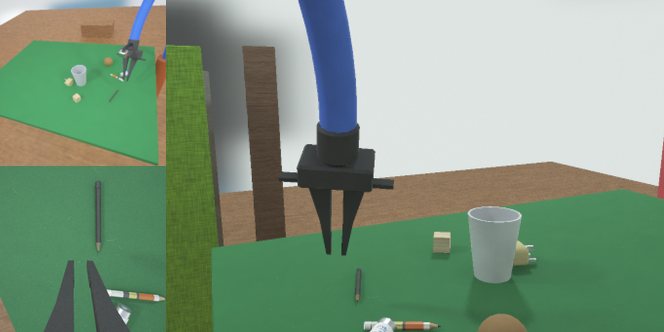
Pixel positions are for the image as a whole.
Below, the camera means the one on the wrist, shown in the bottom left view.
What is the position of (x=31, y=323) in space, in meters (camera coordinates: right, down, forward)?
(-0.089, 0.127, 0.255)

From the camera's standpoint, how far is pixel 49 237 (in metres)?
0.237

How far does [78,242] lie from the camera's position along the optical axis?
0.778 feet

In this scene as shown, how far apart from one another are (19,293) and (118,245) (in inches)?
7.09

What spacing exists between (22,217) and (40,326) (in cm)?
18.5

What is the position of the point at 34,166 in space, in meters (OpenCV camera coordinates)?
(-0.072, -0.124, 0.224)

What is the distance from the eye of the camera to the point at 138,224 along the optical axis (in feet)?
0.764

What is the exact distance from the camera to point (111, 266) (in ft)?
0.792

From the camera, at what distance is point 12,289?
0.248 m

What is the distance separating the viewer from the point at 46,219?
0.233 meters

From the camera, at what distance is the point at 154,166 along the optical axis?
0.729 ft

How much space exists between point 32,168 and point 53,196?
0.051m

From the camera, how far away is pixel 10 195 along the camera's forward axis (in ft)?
0.753

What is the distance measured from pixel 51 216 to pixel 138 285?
0.174 meters
